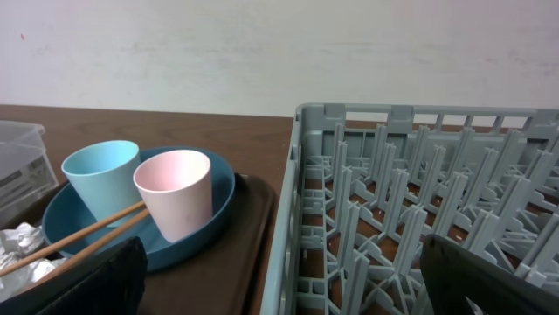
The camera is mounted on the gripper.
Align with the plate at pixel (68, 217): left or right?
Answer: left
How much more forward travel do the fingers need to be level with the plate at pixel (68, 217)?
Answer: about 0.181 m
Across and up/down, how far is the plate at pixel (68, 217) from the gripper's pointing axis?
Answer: left by 0.232 m, down by 0.119 m
